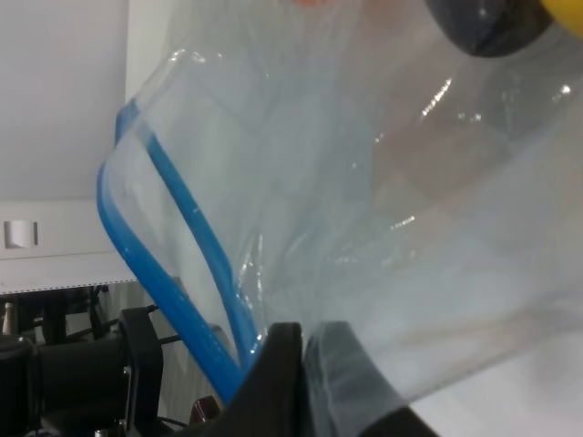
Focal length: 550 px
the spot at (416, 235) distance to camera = 0.305 m.
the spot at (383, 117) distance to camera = 0.324 m.
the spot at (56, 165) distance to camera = 0.961 m.
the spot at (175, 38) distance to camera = 0.636 m.
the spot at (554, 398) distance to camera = 0.097 m.
